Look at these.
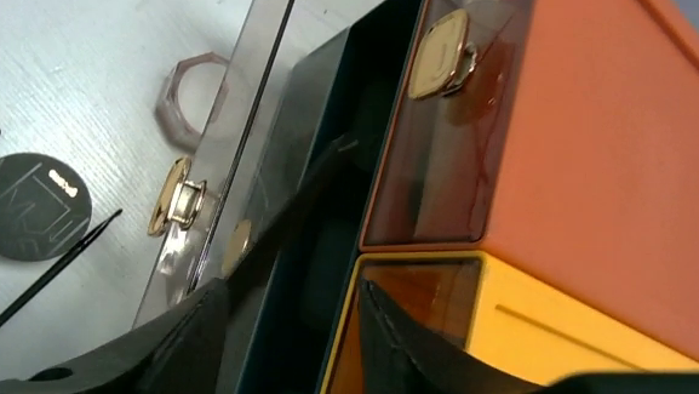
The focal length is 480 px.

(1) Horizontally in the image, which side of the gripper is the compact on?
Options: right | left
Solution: left
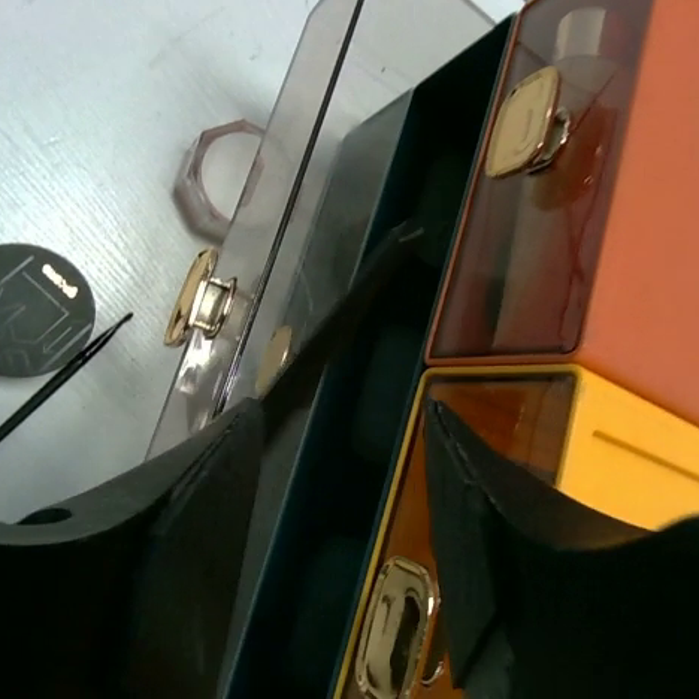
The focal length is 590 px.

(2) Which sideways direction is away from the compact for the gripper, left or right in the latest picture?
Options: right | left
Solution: right
